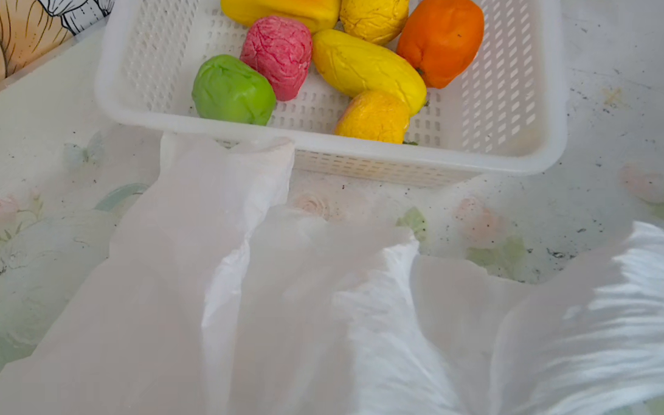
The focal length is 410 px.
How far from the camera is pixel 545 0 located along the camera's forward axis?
0.379 meters

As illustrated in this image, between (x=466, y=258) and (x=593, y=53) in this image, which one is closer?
(x=466, y=258)

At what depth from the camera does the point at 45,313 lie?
1.050 feet

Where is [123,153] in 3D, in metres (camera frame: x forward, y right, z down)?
(0.392, -0.216, -0.053)

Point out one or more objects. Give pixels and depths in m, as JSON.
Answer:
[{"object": "white basket", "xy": [549, 65], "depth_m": 0.353}]

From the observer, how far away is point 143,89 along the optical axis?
351 mm

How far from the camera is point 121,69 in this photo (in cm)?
31.5

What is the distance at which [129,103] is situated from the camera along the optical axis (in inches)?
12.66

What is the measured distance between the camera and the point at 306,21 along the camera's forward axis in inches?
16.93

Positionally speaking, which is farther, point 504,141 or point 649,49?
point 649,49

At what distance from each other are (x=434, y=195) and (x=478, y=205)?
0.039 metres

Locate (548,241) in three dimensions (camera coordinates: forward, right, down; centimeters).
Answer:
(41.9, 18.6, 3.0)

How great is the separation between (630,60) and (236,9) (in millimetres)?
416

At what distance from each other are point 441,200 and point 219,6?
0.318m

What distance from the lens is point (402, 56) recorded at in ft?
1.403

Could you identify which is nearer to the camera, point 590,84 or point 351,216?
point 351,216

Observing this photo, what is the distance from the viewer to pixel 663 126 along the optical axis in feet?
1.590

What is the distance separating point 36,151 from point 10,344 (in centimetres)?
18.6
